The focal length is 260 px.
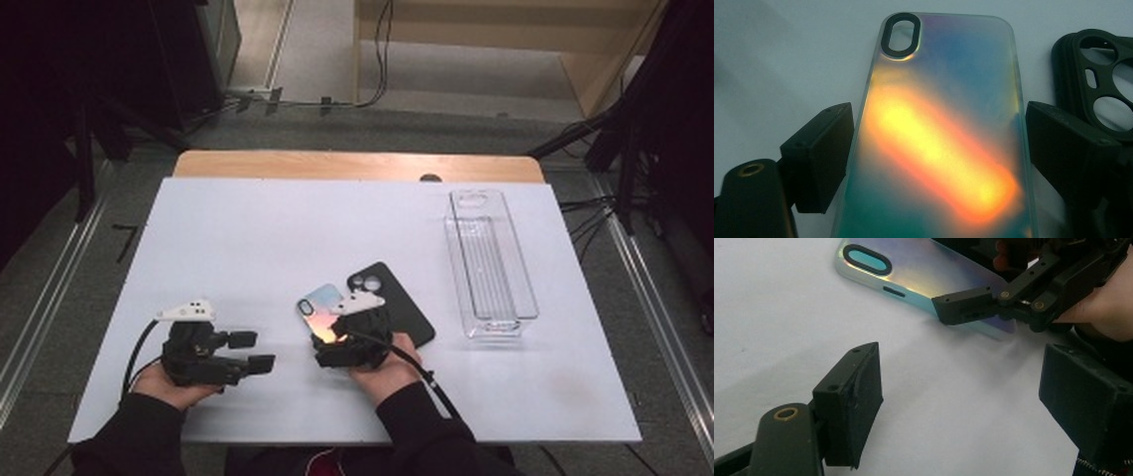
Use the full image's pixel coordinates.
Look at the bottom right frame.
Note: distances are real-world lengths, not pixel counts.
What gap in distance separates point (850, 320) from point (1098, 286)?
16.6 cm

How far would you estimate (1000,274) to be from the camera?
0.24 meters

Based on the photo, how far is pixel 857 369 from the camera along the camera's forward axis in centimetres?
8.0

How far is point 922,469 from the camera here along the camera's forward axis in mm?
135

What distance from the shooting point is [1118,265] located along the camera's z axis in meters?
0.17

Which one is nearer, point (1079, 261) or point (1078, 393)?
point (1078, 393)

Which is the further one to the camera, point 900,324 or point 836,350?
point 900,324

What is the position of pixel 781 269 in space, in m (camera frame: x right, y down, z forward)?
(-0.085, -0.052, 0.158)

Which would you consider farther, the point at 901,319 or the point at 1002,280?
the point at 1002,280

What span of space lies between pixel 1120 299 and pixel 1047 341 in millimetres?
69

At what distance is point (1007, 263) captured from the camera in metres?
0.23

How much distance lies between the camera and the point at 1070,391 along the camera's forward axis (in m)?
0.09

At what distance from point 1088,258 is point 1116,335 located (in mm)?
102

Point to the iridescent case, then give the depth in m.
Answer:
[921, 268], 0.199 m

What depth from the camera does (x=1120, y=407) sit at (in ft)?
0.22

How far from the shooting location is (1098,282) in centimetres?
16.4

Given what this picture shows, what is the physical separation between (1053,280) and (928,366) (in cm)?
9.3

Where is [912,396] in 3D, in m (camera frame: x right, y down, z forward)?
(-0.006, 0.023, 0.154)
